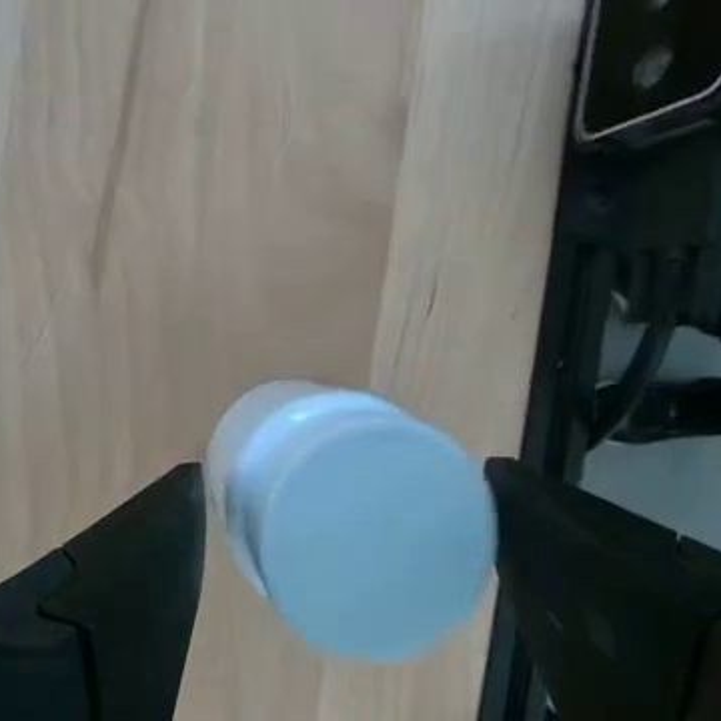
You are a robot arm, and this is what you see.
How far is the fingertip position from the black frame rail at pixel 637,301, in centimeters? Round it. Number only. 10
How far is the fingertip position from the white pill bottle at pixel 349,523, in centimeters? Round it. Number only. 2
